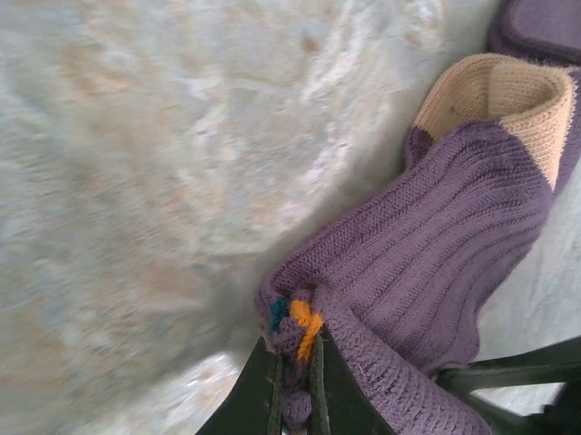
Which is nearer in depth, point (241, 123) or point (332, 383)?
Point (332, 383).
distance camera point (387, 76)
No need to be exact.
11 centimetres.
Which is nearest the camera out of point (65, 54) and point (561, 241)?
Point (65, 54).
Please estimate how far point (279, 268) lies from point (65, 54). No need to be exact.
7 centimetres.
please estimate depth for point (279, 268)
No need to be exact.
10 centimetres.
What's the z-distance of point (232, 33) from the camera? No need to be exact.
8 centimetres.
